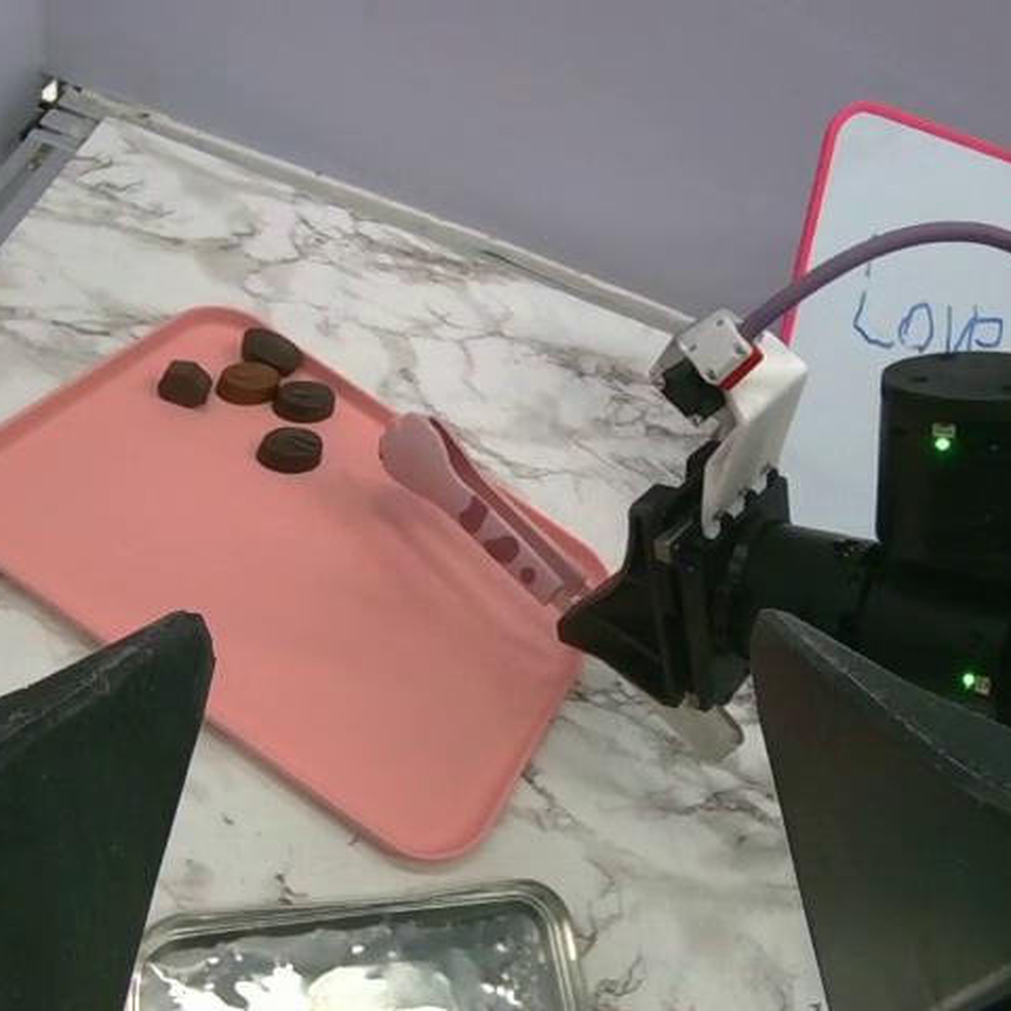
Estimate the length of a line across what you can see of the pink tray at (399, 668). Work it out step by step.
Physical span ≈ 31.1 cm
Edge pixels: (57, 391), (539, 738)
Apparent span = sqrt((539 - 57)^2 + (738 - 391)^2) = 594 px
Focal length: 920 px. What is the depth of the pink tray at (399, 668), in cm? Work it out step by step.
Distance from the camera = focal length * physical span / apparent span = 920 * 31.1 / 594 = 48.2 cm
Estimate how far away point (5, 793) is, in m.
0.089
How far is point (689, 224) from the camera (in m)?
0.720
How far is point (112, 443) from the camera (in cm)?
47.7
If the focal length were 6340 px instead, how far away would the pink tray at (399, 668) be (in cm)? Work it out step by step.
Distance from the camera = focal length * physical span / apparent span = 6340 * 31.1 / 594 = 331.9 cm
